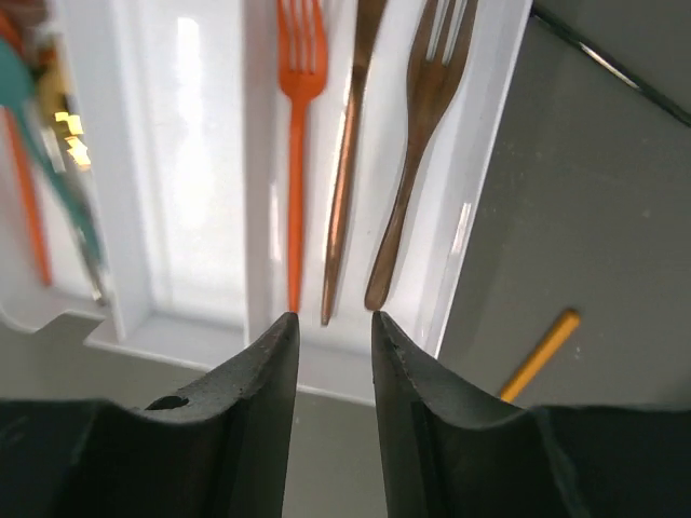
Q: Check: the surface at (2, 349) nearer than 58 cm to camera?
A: Yes.
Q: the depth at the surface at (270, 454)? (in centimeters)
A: About 8.7 cm.
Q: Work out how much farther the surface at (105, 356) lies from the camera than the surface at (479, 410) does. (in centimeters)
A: About 24.4 cm.
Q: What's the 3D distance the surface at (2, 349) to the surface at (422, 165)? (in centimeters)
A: About 35.1 cm.
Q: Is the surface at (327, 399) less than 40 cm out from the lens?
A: Yes.
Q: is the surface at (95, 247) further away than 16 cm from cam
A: Yes.
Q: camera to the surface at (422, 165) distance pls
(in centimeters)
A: About 20.5 cm.
